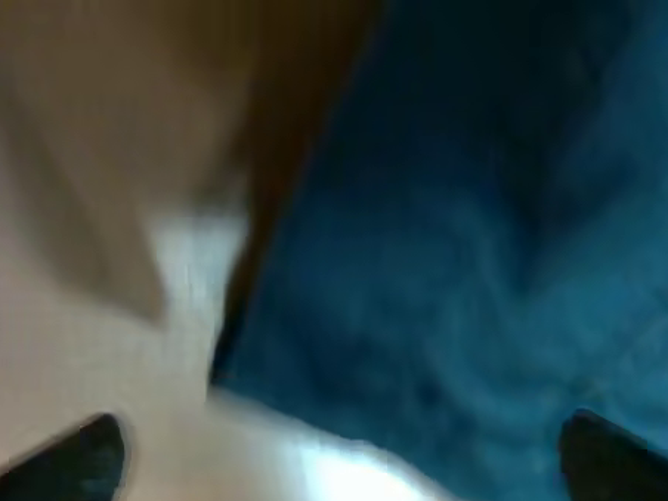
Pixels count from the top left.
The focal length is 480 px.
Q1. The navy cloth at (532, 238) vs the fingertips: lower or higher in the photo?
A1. Higher

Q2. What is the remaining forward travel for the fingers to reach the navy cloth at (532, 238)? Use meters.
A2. 0.035 meters

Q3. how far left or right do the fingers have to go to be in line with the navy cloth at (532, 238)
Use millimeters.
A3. Right 46 millimeters

